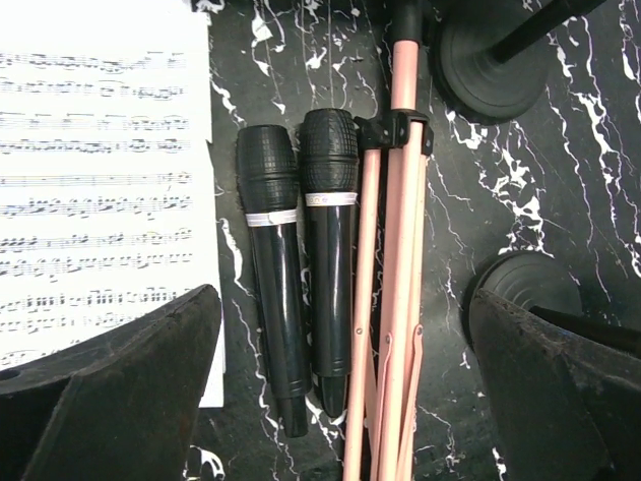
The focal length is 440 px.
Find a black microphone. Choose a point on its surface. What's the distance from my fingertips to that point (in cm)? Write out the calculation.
Where the fingertips would meet: at (343, 293), depth ~ 14.9 cm
Black microphone: at (267, 173), depth ~ 30.6 cm
Ahead = object depth - fingertip depth = 30.6 - 14.9 = 15.7 cm
Right of the fingertips ~ -5.5 cm
Down from the fingertips ~ -6.5 cm
Straight-line distance = sqrt(ahead**2 + right**2 + down**2) = sqrt(15.7**2 + (-5.5)**2 + (-6.5)**2) = 17.9 cm
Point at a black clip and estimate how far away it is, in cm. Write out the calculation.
Pixel: (384, 130)
Edge pixels: (392, 148), (395, 108)
Size in the image = sqrt((395 - 392)**2 + (148 - 108)**2) = 40 px
Actual size ~ 3.0 cm
Distance from the camera = focal length * actual size / size in the image = 440 * 3.0 / 40 = 33.0 cm
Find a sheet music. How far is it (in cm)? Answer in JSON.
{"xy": [72, 241], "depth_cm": 31.5}
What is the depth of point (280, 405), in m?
0.339
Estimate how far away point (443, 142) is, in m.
0.380
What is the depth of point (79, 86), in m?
0.314
